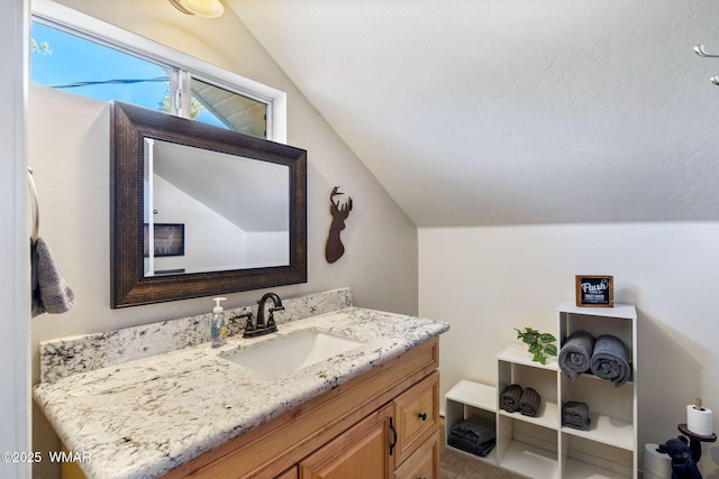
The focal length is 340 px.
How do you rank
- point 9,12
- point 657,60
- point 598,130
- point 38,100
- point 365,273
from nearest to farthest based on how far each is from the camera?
point 9,12 < point 38,100 < point 657,60 < point 598,130 < point 365,273

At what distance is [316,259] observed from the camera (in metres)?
1.75

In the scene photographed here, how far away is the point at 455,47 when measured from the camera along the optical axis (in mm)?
1305

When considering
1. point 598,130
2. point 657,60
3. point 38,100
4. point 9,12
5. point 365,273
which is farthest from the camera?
point 365,273

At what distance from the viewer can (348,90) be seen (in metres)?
1.62

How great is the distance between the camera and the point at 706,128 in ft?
4.23

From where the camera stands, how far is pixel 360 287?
202 centimetres

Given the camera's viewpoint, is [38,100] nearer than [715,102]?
Yes

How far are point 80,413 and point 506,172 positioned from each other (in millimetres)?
1900

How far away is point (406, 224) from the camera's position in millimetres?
2457

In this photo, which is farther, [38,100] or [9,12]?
[38,100]

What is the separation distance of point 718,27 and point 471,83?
726mm

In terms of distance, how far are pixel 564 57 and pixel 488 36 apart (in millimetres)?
282

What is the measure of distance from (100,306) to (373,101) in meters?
1.36

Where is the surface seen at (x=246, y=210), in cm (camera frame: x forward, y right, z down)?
(144, -48, -12)

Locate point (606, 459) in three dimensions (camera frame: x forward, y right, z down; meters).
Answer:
(1.90, 1.38, 1.23)

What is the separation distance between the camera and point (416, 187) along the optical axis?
6.99 feet

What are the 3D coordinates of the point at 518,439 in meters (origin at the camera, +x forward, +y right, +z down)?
(2.17, 1.01, 1.27)

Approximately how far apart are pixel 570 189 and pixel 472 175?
1.62ft

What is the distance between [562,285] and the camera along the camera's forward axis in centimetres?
205

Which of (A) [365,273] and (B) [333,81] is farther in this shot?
(A) [365,273]

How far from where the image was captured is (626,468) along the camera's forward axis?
6.06 feet

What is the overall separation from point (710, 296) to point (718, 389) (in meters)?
0.46
